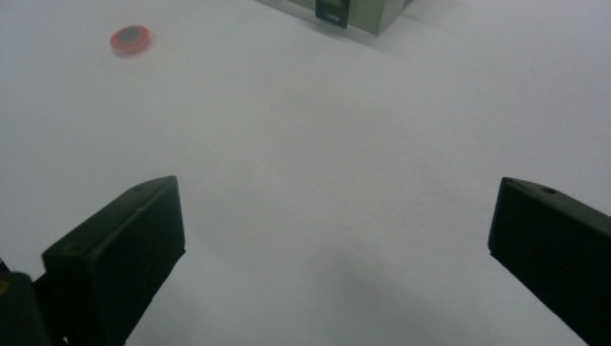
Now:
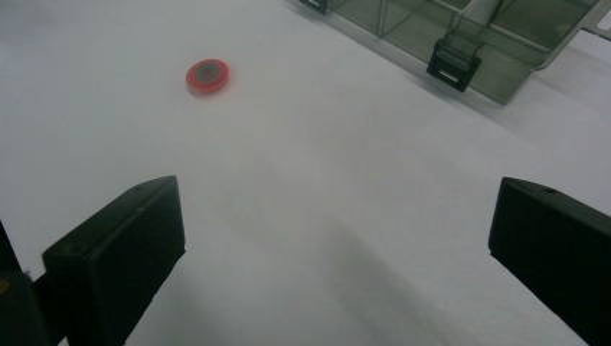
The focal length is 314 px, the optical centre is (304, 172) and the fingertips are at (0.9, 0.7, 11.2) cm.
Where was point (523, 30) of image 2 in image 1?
out of view
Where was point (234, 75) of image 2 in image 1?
[154, 36]
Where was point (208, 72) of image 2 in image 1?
[130, 36]
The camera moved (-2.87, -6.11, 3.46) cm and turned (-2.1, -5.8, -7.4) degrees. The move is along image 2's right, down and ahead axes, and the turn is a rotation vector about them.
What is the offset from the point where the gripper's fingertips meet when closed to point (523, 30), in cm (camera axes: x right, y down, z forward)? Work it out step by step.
Match in image 1: out of view, so can't triangulate
Estimated depth ≈ 21.1 cm
Right of the camera ≈ 14.9 cm
Down from the camera ≈ -9.6 cm
From the fingertips = (right, down, depth) - fingertips = (14.9, -9.6, 21.1) - (0.9, 0.7, 11.2) = (14.0, -10.3, 9.9) cm
Between the fingers? no
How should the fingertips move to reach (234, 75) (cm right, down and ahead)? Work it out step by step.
Match in image 1: (154, 36)
Lens distortion: small
With the camera's turn undone = (154, 36) rotated by (2.1, 5.8, 7.4) degrees = (208, 12)
Shift in y = 12 - 75 = -63 px
Pixels from centre = 12 - 172 = -160 px
Depth = (focal length * move down - pixels from centre * move ahead) / shift = (314 * (-6.11) - (-160) * 3.46) / (-63) = (-1918.54 - (-553.6)) / (-63) = -1364.94 / (-63) = 21.7 cm
Right of the camera = (x - centre x) * depth / focal length = (234 - 304) * 21.7 / 314 = -4.8 cm
Down from the camera = (y - centre y) * depth / focal length = (75 - 172) * 21.7 / 314 = -6.7 cm
From the fingertips = (right, down, depth) - fingertips = (-4.8, -6.7, 21.7) - (0.9, 0.7, 11.2) = (-5.7, -7.4, 10.5) cm
Between the fingers? no
